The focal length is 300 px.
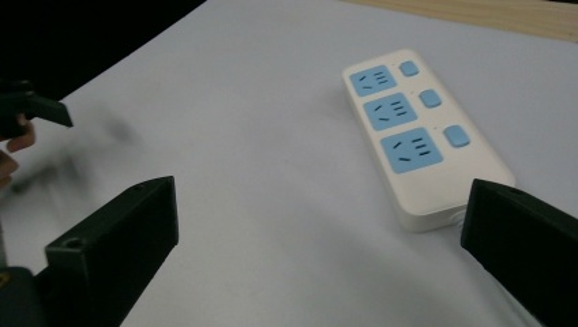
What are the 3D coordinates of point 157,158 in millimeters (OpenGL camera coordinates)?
(-145, 5, -328)

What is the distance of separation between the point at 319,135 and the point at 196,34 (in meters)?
0.326

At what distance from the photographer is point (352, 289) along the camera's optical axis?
0.195m

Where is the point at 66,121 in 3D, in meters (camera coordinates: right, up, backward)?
(-0.231, 0.043, -0.305)

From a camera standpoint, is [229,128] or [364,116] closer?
[364,116]

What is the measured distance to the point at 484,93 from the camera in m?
0.257

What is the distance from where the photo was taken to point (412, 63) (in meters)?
0.260

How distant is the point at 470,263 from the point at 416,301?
4.2 centimetres

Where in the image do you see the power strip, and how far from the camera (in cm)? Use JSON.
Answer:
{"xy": [416, 130], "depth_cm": 21.9}

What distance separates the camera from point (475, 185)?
87mm

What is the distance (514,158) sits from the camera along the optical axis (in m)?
0.216

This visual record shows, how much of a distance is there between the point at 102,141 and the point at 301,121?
26.6 centimetres

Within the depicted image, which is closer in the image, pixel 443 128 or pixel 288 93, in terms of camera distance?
pixel 443 128

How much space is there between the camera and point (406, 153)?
0.688 feet

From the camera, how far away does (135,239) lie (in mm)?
72

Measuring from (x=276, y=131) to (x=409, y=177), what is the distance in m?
0.144

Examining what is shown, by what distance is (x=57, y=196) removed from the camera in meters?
0.340

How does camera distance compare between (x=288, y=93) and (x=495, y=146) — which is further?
(x=288, y=93)
